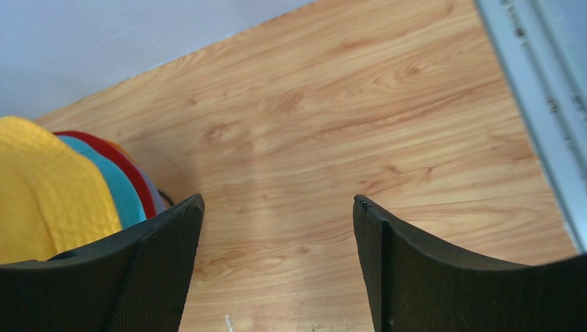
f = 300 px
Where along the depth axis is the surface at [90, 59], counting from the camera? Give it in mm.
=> That's 460 mm.
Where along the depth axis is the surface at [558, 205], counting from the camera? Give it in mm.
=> That's 288 mm.
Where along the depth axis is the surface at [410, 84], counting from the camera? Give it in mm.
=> That's 358 mm.
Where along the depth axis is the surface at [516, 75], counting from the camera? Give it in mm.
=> That's 334 mm.
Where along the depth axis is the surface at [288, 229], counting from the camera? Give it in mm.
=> That's 370 mm.
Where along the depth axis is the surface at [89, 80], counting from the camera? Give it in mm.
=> That's 504 mm.
